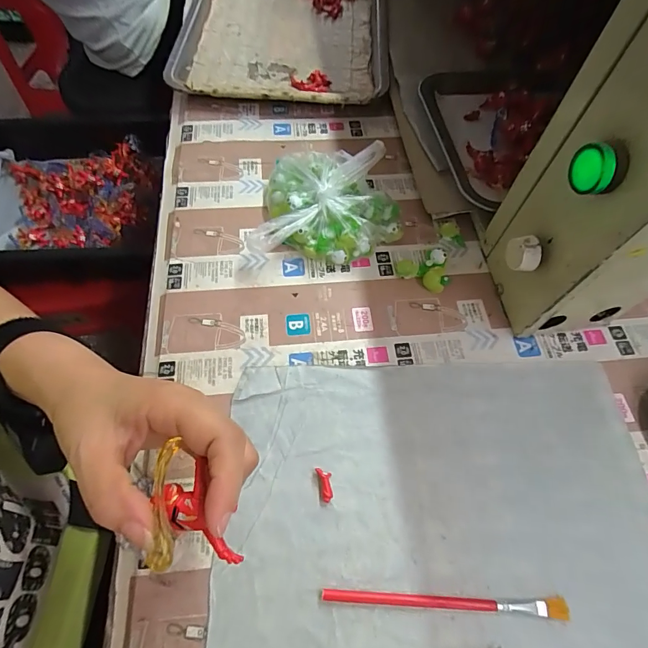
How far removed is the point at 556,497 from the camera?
0.28 metres

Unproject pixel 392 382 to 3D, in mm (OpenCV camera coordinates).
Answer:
(55, 47, 317)

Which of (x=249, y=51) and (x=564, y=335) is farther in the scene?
(x=249, y=51)

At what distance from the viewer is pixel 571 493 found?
28.4cm

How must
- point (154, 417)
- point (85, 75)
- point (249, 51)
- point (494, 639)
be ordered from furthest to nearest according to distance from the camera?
point (85, 75) > point (249, 51) > point (494, 639) > point (154, 417)

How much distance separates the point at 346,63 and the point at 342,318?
1.248 ft

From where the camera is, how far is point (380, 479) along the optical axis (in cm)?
28.3

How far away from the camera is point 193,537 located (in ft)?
0.85

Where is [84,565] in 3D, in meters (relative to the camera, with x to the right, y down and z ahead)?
(-0.188, 0.190, 0.311)

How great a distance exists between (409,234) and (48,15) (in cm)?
147.7

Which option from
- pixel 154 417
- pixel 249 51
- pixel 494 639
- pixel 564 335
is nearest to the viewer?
pixel 154 417

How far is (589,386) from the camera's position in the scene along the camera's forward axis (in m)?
0.32

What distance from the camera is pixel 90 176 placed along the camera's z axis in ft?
2.23

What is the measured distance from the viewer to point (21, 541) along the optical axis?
0.768 feet

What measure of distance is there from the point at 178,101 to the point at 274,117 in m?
0.11

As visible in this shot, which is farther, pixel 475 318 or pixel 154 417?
pixel 475 318

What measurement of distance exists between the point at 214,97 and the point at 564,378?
1.512 feet

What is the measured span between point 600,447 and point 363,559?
0.648ft

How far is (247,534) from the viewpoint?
0.859 ft

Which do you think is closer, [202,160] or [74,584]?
[74,584]

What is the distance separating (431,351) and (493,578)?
162mm

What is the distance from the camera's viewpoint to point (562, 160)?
0.27m

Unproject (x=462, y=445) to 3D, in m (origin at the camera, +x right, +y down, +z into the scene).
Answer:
(0.104, 0.090, 0.296)
